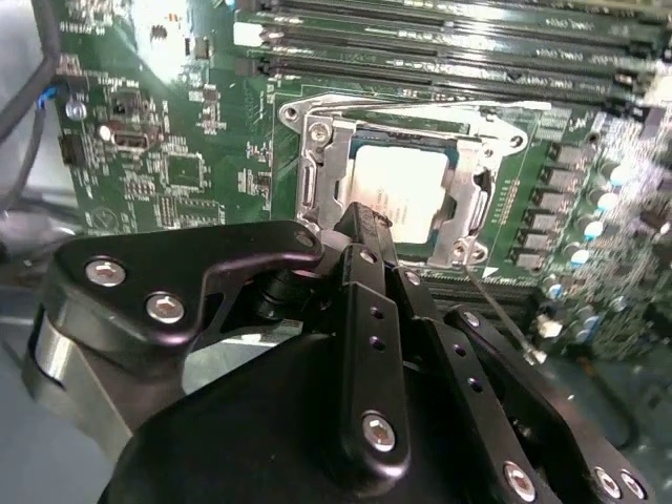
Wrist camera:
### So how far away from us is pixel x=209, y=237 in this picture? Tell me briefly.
About 3.6 inches from the camera.

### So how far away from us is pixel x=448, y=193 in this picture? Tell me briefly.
About 7.0 inches from the camera.

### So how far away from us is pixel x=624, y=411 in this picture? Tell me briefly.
About 8.2 inches from the camera.

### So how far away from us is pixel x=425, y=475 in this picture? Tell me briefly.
About 2.7 inches from the camera.

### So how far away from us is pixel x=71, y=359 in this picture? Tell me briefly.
About 2.7 inches from the camera.

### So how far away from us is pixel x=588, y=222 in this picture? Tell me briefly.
About 7.4 inches from the camera.

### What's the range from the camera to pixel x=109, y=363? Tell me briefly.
I'd say 2.6 inches.

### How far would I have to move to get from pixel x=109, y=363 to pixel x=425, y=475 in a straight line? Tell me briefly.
About 2.1 inches, straight-line.

